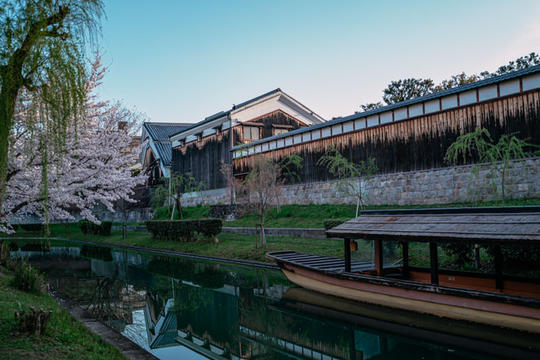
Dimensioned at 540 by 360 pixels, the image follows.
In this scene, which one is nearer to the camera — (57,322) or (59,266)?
(57,322)

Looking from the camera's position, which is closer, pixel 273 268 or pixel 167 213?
pixel 273 268

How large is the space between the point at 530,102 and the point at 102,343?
52.3ft

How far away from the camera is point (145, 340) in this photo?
7.96 meters

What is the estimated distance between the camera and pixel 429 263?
40.8 feet

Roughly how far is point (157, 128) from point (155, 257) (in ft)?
82.4

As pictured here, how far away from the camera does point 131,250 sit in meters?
25.7

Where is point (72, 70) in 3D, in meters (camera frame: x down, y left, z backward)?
(-2.00, 3.62, -7.25)

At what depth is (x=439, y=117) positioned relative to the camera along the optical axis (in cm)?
1753

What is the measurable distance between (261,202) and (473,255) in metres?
8.40

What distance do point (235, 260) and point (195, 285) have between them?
3933mm

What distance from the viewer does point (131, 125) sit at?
18287 mm

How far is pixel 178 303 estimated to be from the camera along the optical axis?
447 inches

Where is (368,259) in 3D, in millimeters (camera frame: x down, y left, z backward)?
(2998, -3695, -15155)

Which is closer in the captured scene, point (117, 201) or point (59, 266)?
point (59, 266)

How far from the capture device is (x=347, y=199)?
68.9 feet

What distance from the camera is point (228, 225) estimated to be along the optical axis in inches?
966

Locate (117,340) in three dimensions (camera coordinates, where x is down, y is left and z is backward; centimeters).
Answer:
(287, 275, -707)

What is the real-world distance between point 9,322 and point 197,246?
48.9 ft

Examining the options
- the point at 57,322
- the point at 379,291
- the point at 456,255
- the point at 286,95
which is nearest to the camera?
the point at 57,322

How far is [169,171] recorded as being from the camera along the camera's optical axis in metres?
37.6

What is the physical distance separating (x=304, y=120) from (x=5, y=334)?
28457mm

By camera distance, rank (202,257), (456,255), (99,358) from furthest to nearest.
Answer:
(202,257), (456,255), (99,358)
